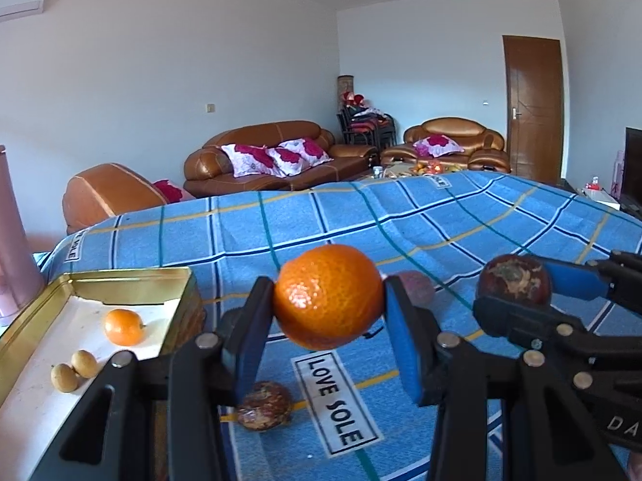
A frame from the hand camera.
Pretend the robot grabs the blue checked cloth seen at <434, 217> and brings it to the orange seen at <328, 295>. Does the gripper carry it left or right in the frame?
Left

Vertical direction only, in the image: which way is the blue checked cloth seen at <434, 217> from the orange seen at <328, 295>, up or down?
Up

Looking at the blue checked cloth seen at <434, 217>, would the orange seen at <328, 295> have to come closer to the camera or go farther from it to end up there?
Farther

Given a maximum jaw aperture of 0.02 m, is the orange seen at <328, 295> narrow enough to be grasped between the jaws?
No

